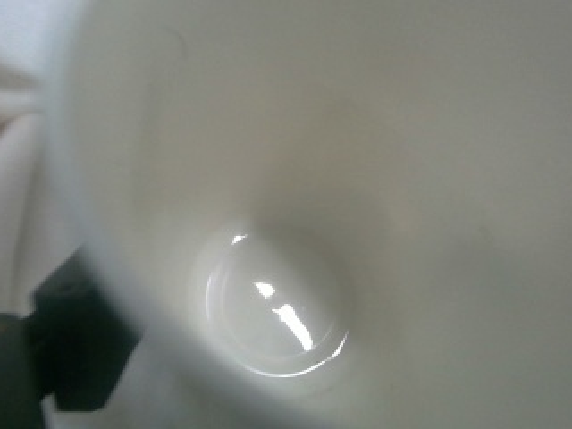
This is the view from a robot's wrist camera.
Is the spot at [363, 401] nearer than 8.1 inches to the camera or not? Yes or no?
Yes
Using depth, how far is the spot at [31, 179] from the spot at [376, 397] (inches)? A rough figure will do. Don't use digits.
Four inches
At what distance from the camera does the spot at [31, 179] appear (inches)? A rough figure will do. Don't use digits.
Four inches
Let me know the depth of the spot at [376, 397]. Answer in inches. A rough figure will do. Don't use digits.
Four inches
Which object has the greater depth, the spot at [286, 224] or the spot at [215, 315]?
The spot at [286, 224]
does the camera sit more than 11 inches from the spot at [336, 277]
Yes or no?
No
